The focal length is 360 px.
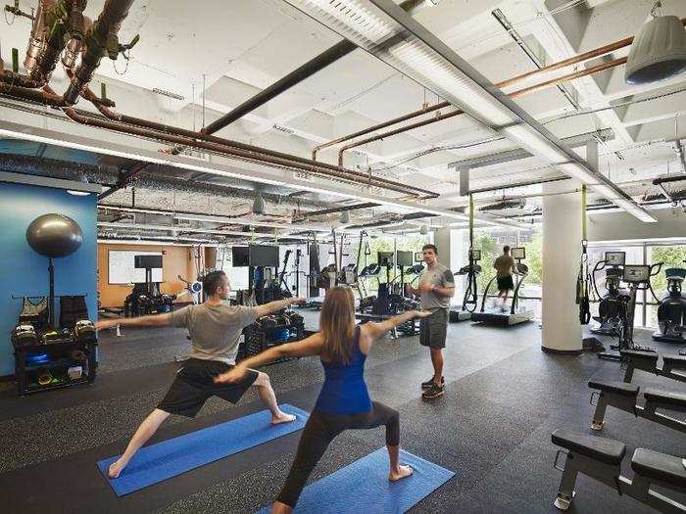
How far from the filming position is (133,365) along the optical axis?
19.9ft

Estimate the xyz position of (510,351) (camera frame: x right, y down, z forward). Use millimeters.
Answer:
(3024, 1721, 6586)

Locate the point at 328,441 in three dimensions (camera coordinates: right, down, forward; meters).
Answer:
(-0.08, 1.02, 2.01)

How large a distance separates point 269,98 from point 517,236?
11996 mm

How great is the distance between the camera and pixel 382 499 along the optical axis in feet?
7.86

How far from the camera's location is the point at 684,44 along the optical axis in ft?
5.81

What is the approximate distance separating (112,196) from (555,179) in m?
8.36

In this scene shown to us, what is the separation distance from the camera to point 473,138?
16.4 feet

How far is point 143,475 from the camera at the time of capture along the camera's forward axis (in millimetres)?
2703

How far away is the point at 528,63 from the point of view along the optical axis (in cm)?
329

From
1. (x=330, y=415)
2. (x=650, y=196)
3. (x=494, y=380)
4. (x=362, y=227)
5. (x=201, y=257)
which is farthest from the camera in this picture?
(x=201, y=257)

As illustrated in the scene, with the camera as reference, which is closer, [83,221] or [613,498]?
[613,498]

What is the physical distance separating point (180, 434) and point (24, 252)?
3865 millimetres

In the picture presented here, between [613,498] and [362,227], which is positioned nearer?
[613,498]

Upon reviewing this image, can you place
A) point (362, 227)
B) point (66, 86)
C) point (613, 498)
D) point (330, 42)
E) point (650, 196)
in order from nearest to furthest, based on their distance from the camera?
point (613, 498) < point (330, 42) < point (66, 86) < point (650, 196) < point (362, 227)

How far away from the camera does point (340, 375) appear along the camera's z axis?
80.9 inches

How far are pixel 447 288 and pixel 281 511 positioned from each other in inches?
117

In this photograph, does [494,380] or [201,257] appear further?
[201,257]

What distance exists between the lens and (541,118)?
4.27 metres

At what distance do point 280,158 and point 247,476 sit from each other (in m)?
3.14

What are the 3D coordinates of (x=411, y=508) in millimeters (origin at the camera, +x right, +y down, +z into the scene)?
(432, 1598, 2309)

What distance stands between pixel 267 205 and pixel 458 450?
5960 mm

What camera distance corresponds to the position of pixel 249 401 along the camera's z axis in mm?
4207
